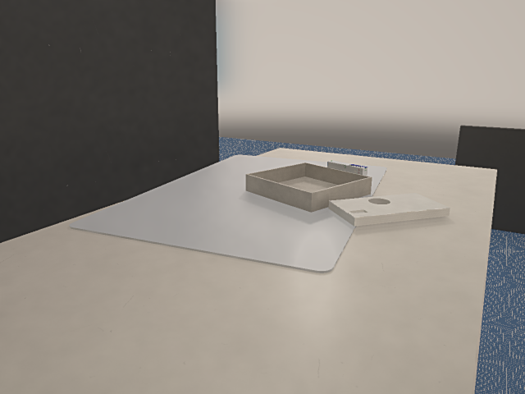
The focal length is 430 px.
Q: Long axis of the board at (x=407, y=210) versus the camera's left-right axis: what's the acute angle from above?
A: approximately 17°
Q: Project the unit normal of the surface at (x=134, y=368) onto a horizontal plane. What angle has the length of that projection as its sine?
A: approximately 0°
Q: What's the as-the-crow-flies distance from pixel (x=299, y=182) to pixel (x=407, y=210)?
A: approximately 10.4 inches
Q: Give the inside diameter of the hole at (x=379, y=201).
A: approximately 1.4 inches
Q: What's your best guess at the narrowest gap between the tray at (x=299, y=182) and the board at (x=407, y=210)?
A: approximately 0.2 inches
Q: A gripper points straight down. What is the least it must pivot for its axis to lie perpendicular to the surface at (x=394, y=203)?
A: approximately 1°
